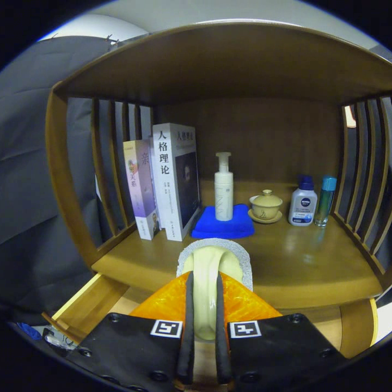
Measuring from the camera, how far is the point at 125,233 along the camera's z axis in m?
0.383

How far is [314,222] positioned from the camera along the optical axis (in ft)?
1.231

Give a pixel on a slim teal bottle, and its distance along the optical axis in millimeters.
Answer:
(324, 200), 335 millimeters

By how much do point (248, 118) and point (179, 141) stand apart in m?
0.215

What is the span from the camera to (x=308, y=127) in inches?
14.27

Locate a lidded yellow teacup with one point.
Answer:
(265,206)

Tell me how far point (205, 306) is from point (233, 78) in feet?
1.283

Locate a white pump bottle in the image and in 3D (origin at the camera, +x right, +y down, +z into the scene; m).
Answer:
[224,188], at (0.063, -0.020, 0.389)

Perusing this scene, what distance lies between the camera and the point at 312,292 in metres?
0.178

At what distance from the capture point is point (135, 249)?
0.339 meters

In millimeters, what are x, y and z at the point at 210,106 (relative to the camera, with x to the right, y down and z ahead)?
(34, -279, 429)

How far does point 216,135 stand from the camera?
17.81 inches

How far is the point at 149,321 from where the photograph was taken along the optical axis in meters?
0.061

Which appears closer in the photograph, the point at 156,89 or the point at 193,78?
the point at 193,78

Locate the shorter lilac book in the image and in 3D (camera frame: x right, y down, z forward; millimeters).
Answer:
[141, 188], at (-106, -18, 335)

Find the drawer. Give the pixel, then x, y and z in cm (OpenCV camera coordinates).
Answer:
[91,304], at (-20.3, 22.8, 22.6)

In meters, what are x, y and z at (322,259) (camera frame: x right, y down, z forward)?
(0.226, 0.130, 0.243)

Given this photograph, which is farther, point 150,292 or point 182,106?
point 182,106

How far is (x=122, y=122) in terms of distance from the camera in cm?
35.4

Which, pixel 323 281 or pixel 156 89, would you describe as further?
pixel 156 89

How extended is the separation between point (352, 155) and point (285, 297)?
1.285 ft

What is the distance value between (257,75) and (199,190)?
372mm

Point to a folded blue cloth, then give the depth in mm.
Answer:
(223,226), 366 mm
